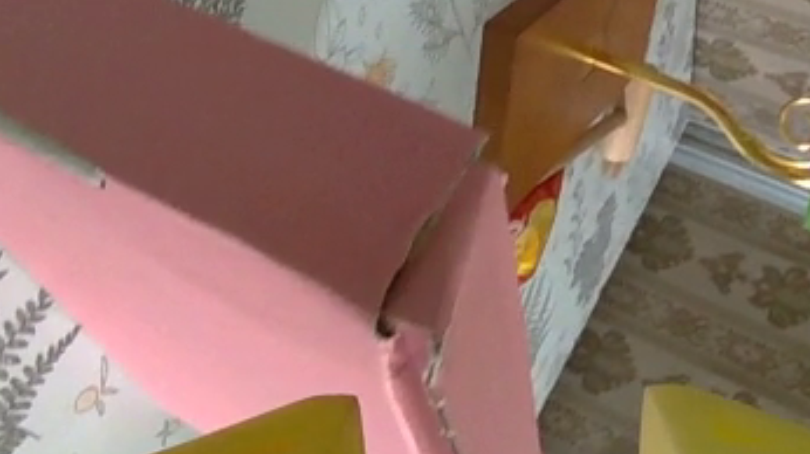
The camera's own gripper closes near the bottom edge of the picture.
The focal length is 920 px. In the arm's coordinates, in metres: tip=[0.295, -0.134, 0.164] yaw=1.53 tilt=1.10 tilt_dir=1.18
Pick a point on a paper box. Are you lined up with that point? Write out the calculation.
Paper box: at (153, 148)
Where the gripper would land, going straight down: left of the image
Gap right in the image ≈ 0.014 m
Gap up in the image ≈ 0.000 m
Image right, in the arm's axes = (cos(yaw), sin(yaw)) = (cos(1.53), sin(1.53)) = (0.041, 0.999)
Image up, in the arm's axes = (-sin(yaw), cos(yaw)) = (-0.999, 0.041)
Move = gap right × image right + gap up × image up = 0.014 × (0.041, 0.999) + 0.000 × (-0.999, 0.041) = (0.001, 0.014) m
New position = tip + move = (0.295, -0.134) + (0.001, 0.014) = (0.296, -0.120) m
Distance to move = √(0.001² + 0.014²) = 0.014 m
Lined up (within 0.02 m)? 0.014 < 0.02, so yes
